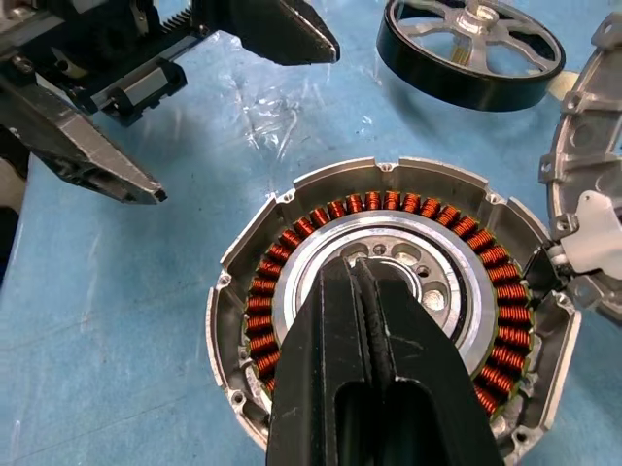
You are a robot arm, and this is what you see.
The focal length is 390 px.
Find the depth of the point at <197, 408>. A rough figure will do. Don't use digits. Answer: one hundred thirty millimetres
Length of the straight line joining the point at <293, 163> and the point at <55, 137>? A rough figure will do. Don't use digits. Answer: ninety-nine millimetres
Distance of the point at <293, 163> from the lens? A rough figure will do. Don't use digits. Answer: one hundred eighty-three millimetres
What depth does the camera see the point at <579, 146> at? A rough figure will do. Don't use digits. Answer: ninety-seven millimetres
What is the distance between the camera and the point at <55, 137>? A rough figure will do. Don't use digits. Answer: one hundred eight millimetres
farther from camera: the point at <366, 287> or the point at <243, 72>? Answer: the point at <243, 72>
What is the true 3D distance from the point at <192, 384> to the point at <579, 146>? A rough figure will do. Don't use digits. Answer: one hundred thirty-eight millimetres
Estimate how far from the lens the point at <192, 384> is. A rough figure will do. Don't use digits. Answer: one hundred thirty-four millimetres
